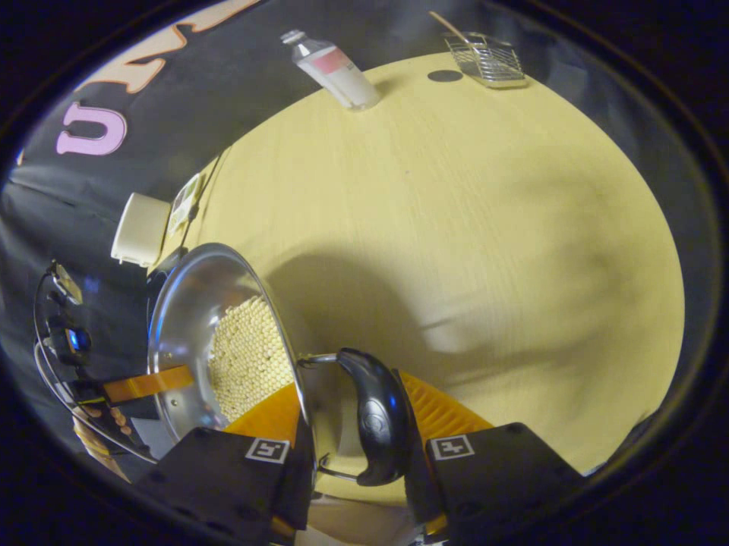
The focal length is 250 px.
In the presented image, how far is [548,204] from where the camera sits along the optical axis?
0.135 metres

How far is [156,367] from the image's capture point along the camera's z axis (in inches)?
7.50

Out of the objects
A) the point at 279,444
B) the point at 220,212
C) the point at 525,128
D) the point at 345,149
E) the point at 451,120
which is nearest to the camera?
the point at 279,444

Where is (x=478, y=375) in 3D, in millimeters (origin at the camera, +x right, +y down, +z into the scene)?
(76, 76, 136)

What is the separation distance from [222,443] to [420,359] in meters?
0.136

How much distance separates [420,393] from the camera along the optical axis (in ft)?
0.342

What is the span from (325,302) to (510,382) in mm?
160

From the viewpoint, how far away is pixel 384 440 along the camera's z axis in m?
0.075

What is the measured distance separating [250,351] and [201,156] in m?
0.540

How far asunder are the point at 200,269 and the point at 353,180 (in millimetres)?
179

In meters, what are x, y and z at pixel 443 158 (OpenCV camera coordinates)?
(0.069, -0.113, 0.181)

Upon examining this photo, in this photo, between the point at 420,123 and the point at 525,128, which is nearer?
the point at 525,128

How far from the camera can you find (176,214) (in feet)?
1.389

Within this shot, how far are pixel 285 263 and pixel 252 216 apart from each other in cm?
10.7

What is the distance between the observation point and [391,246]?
0.185 m

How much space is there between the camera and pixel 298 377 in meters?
0.098

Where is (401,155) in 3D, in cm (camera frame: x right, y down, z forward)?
(3.5, -12.4, 20.1)

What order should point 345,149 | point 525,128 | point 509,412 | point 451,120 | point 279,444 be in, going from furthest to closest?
1. point 345,149
2. point 451,120
3. point 525,128
4. point 509,412
5. point 279,444

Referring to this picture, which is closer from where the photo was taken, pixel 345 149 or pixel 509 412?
pixel 509 412

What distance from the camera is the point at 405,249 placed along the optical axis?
0.591ft

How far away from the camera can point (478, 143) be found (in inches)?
6.64

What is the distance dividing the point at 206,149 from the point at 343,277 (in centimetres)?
52.7

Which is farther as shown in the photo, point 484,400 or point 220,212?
point 220,212
